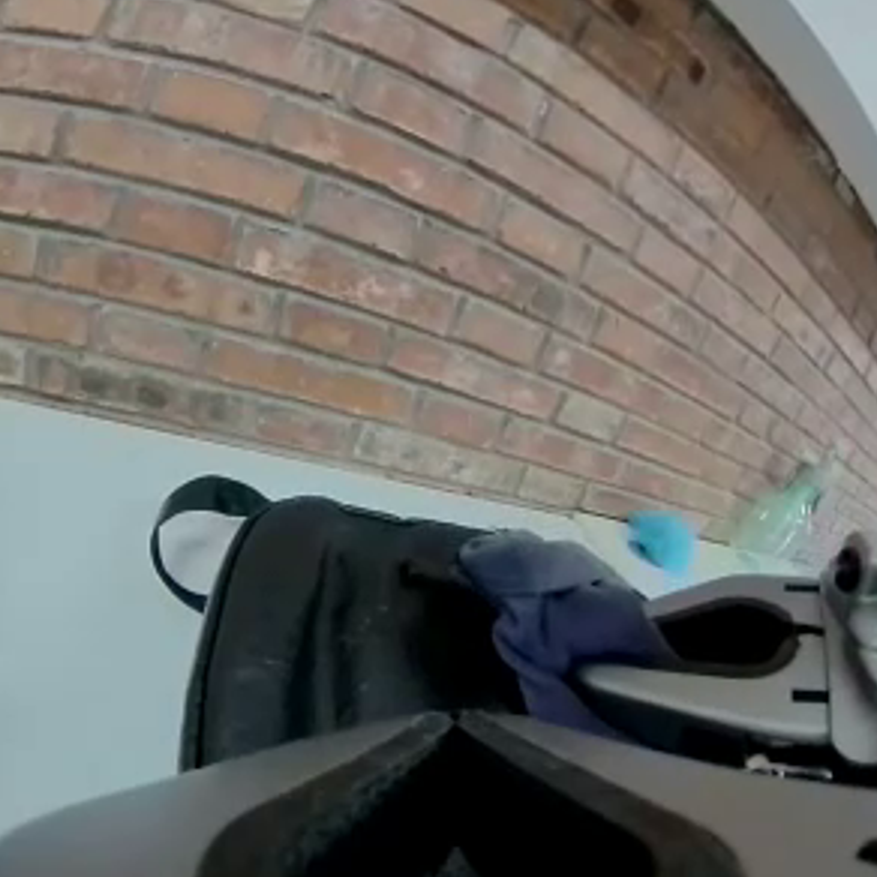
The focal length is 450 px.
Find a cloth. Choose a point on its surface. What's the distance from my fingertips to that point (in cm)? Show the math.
Where the fingertips would meet: pixel (477, 708), depth: about 11.0 cm
Cloth: pixel (563, 608), depth: about 18.2 cm
Forward = object depth - fingertip depth = 18.2 - 11.0 = 7.2 cm
Right of the fingertips: about 4.1 cm
Down from the fingertips: about -0.8 cm
Total distance = sqrt(forward^2 + right^2 + down^2) = sqrt(7.2^2 + 4.1^2 + (-0.8)^2) = 8.3 cm
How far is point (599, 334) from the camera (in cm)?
54.9
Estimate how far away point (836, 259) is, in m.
0.585
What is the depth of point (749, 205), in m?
0.497
